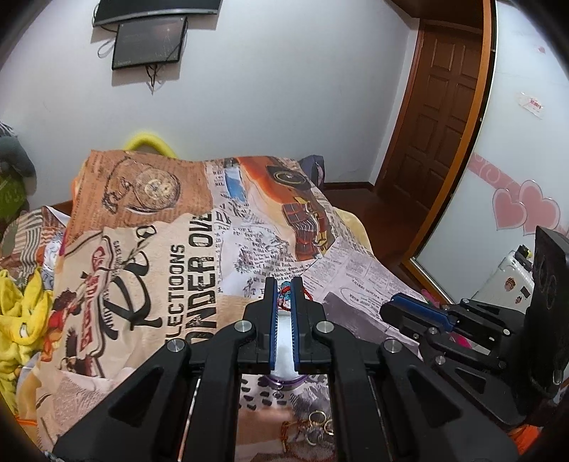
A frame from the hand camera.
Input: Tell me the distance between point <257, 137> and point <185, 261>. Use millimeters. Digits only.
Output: 1270
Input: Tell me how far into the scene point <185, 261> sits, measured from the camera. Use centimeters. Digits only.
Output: 30.6
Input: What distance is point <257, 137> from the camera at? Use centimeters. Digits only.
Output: 138.4
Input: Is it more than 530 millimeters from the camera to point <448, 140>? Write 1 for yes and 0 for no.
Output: 1
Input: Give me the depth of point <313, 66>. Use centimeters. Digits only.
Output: 119.8
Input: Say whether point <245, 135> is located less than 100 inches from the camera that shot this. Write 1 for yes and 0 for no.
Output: 1
